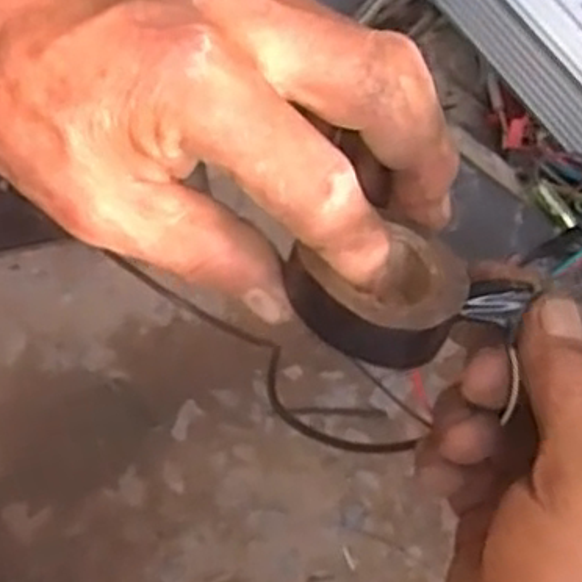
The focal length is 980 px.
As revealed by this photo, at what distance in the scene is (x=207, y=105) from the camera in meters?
0.242

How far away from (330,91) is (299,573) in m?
0.453

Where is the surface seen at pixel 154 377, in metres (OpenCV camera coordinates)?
(-0.092, 0.058, 0.669)

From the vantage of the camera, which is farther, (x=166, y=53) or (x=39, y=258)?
(x=39, y=258)

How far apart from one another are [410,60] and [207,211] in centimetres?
7.0

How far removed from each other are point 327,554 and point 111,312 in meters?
0.217

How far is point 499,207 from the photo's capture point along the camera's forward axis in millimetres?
341

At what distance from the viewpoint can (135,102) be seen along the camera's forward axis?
0.246m

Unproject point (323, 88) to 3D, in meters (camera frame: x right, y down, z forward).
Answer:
(0.009, -0.054, 0.260)

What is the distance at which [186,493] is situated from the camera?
0.658 meters

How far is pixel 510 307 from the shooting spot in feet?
0.935

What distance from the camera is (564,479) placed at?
0.802 feet

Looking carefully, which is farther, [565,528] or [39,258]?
[39,258]

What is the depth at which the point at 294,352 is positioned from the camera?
25.84 inches

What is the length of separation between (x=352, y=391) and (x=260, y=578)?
13.4 centimetres

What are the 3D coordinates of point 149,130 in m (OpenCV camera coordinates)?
(-0.036, -0.041, 0.249)

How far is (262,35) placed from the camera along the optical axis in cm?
25.3

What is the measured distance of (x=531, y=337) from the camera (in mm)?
275

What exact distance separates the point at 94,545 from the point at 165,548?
0.151ft

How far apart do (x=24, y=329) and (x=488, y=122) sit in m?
0.404

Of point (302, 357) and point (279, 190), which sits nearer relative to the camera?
point (279, 190)
